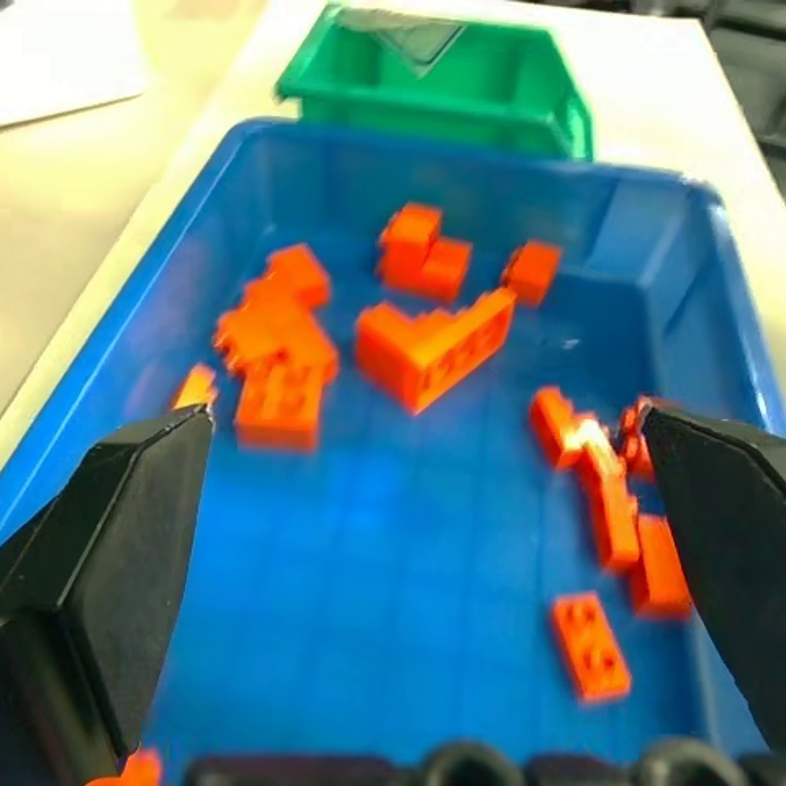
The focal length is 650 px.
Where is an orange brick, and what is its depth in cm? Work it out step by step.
Position in the image: (596, 667)
Endpoints: (566, 657), (615, 638)
Apparent span = √((615 - 566)² + (657 - 638)²) = 53 px
Physical span ≈ 1.7 cm
Depth = focal length × physical span / apparent span = 650 × 1.7 / 53 = 20.8 cm
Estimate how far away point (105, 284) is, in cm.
31.7
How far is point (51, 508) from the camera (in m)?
0.07
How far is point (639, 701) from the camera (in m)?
0.20
